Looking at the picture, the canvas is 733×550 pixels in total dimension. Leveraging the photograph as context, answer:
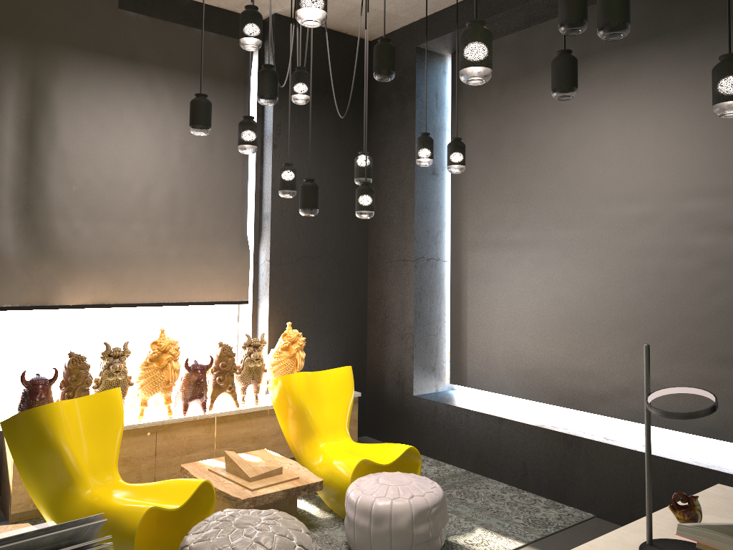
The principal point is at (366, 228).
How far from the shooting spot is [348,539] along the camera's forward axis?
3.62 metres

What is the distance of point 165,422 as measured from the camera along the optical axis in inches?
179

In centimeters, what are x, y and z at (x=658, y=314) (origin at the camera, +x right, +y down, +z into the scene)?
(202, 59, 439)

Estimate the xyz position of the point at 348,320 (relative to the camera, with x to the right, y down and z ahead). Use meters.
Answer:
(-0.17, 0.88, 6.12)

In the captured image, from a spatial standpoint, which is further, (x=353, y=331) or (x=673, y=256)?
(x=353, y=331)

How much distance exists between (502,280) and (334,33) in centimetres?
286

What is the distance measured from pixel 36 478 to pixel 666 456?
12.0ft

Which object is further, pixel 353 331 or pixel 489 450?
pixel 353 331

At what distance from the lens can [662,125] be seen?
4.44 metres

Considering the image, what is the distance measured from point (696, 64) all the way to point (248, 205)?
12.4 feet

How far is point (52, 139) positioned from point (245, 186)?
1.64 meters

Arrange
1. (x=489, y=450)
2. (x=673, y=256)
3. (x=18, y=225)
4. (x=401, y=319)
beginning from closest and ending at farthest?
(x=673, y=256) → (x=18, y=225) → (x=489, y=450) → (x=401, y=319)

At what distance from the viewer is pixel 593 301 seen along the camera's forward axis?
4794mm

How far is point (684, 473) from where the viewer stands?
3.79 metres

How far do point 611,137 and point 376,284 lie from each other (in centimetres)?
256

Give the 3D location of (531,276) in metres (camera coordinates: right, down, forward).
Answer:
(1.37, 0.39, 5.25)

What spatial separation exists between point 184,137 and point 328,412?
2597 millimetres

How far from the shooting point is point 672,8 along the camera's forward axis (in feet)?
14.5

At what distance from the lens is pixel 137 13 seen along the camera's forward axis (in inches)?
205

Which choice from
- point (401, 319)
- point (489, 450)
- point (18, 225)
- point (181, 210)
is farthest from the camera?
point (401, 319)

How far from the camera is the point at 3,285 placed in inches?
178

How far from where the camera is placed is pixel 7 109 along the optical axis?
458 centimetres

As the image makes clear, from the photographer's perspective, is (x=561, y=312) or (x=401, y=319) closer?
(x=561, y=312)
